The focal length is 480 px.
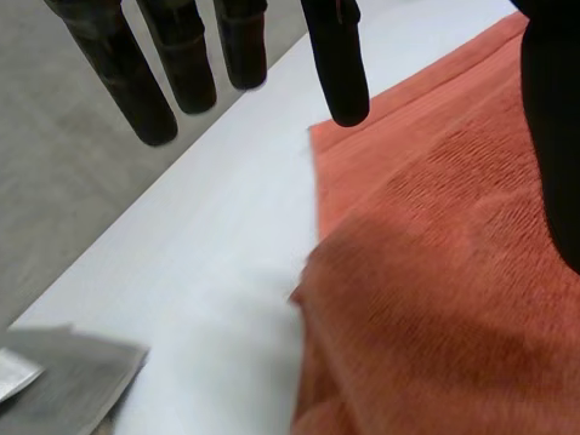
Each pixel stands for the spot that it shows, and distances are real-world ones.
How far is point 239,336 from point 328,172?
0.14 meters

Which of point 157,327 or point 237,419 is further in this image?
point 157,327

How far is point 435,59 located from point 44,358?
362mm

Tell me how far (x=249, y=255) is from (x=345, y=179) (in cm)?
8.4

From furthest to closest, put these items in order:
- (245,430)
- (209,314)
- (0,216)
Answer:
1. (0,216)
2. (209,314)
3. (245,430)

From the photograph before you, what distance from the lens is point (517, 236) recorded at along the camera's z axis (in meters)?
0.20

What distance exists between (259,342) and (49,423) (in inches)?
4.56

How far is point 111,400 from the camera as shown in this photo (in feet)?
0.88

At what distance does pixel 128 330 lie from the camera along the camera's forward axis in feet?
1.11

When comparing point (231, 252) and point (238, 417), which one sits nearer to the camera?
point (238, 417)

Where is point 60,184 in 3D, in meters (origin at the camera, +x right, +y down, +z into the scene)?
(-0.246, -0.035, 0.532)

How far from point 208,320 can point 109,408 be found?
71 millimetres

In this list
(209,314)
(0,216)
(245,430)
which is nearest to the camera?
(245,430)

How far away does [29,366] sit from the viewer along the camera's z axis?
28.6cm

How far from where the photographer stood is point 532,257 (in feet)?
0.63

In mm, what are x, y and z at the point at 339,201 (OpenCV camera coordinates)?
(33, -10, 312)

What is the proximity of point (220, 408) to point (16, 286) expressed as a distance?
385 millimetres

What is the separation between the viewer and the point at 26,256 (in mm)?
527

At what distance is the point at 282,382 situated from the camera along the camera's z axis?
229 mm

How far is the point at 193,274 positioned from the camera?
0.35 m

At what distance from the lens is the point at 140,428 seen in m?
0.25

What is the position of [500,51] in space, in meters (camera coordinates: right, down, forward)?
(0.156, -0.124, 0.344)
